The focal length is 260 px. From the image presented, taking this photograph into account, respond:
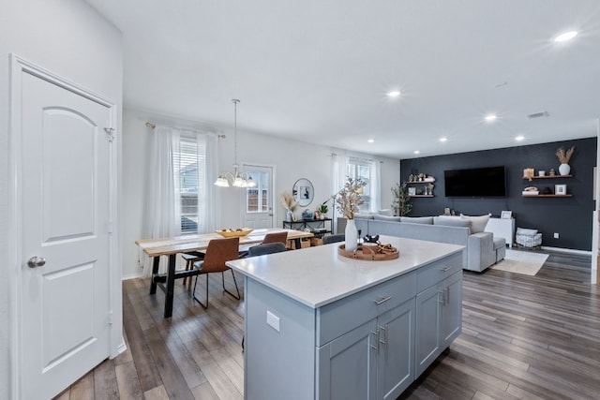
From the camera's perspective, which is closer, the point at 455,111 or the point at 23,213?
the point at 23,213

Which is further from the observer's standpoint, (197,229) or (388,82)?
(197,229)

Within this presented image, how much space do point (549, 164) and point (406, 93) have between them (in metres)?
5.64

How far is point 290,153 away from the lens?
6234 millimetres

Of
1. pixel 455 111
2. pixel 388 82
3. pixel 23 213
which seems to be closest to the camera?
pixel 23 213

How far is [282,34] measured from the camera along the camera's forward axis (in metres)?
2.22

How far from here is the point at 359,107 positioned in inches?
157

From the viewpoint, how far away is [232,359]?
6.97 ft

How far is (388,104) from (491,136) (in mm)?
3475

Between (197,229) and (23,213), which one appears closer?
(23,213)

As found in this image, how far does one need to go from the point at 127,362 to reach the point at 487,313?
358cm

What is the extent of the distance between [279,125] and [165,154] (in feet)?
6.80

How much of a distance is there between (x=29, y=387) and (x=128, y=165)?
10.7 feet

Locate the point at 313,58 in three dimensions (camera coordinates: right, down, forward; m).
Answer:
(0.13, -1.40, 2.59)

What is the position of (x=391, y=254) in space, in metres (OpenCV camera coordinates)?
(0.65, 0.39, 1.87)

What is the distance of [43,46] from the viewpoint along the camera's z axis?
1.64 meters

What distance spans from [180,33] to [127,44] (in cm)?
59

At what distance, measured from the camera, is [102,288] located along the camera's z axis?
6.76 ft

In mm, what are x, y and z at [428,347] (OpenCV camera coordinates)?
(915, 1045, 1863)

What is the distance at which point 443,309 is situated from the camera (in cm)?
201

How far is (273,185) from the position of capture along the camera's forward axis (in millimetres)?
5863

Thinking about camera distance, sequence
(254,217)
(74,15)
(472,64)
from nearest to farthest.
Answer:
(74,15), (472,64), (254,217)

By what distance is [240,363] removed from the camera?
206 cm
